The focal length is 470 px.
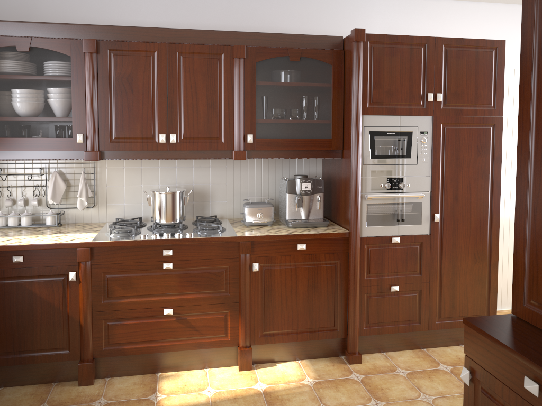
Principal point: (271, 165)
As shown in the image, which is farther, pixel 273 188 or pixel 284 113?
pixel 273 188

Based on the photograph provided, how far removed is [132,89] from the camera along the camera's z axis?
2.72 meters

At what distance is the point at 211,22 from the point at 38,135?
1.36m

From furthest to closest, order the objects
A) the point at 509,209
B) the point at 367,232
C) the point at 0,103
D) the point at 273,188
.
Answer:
1. the point at 509,209
2. the point at 273,188
3. the point at 367,232
4. the point at 0,103

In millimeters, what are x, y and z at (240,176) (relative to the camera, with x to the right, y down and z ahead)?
(-221, 80, 3338)

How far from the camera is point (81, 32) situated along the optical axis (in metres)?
2.67

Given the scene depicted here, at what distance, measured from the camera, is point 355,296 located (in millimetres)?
2864

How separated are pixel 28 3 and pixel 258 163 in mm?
1819

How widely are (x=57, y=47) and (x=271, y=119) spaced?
1290 mm

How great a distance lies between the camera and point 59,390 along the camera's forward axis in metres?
2.56

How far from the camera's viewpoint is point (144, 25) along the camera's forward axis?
10.3ft

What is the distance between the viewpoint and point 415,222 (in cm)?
300

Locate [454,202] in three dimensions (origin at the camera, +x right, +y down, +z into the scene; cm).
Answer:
(119, 24, 304)

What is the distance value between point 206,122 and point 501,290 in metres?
2.78

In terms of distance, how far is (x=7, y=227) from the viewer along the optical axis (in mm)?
2929

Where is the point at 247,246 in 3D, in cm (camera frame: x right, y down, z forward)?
(-14, 48, 275)

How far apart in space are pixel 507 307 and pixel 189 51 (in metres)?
3.22

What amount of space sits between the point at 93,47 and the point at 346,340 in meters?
2.33

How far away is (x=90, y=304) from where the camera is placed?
8.60 ft

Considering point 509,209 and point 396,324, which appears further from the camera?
point 509,209

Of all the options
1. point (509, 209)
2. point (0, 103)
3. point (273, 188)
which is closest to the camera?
point (0, 103)

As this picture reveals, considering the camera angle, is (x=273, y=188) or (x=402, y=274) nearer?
(x=402, y=274)

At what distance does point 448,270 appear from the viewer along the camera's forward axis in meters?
3.06
